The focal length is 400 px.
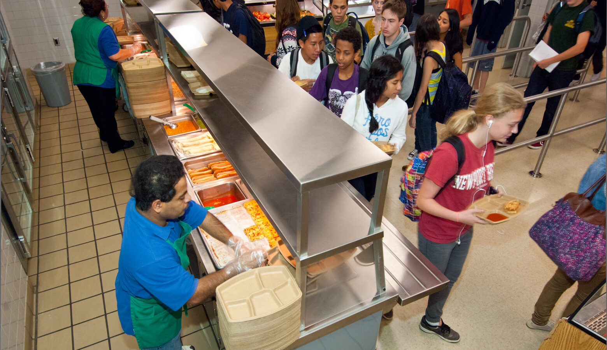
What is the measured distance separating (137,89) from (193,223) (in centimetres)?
181

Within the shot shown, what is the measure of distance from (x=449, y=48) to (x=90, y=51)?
4369 millimetres

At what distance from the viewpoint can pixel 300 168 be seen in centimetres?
159

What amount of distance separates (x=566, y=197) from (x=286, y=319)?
2.03m

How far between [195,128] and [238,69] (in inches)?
63.3

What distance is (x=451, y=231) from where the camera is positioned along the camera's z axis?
256 cm

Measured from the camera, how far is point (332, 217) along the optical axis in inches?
79.1

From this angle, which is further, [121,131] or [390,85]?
[121,131]

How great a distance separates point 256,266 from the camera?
85.3 inches

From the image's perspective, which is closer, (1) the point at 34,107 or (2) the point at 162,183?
(2) the point at 162,183

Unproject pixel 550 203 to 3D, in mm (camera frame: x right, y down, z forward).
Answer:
(2796, 320, 4504)

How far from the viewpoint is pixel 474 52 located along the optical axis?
22.2ft

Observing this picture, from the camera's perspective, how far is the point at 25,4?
7.45m

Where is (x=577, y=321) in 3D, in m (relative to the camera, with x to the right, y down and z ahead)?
(1.40, 0.75, 2.03)

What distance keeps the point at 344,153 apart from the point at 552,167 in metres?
4.54

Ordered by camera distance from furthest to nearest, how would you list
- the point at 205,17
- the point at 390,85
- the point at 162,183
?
1. the point at 205,17
2. the point at 390,85
3. the point at 162,183

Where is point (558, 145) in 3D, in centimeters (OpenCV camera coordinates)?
(357, -42, 557)

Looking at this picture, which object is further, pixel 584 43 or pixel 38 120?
pixel 38 120

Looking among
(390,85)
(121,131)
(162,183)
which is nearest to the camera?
(162,183)

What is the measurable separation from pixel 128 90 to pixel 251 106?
2033mm

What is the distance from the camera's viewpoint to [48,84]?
21.2ft

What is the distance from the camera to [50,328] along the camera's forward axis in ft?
10.8

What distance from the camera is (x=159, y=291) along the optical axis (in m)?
1.91
